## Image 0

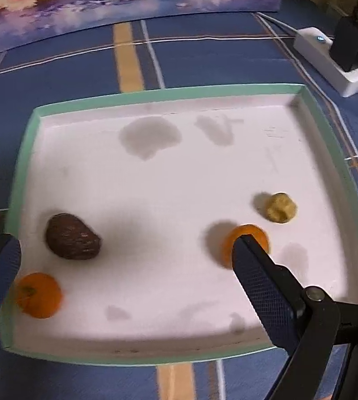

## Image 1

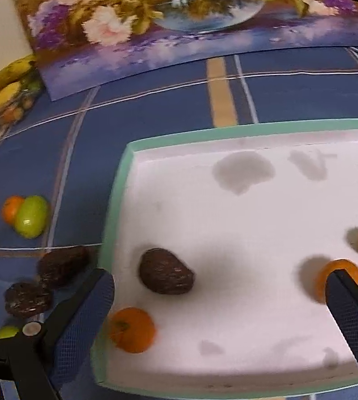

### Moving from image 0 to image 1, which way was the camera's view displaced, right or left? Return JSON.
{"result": "left"}

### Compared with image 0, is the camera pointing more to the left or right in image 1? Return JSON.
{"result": "left"}

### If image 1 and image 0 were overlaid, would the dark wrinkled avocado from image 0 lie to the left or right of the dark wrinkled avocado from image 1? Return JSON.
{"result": "left"}

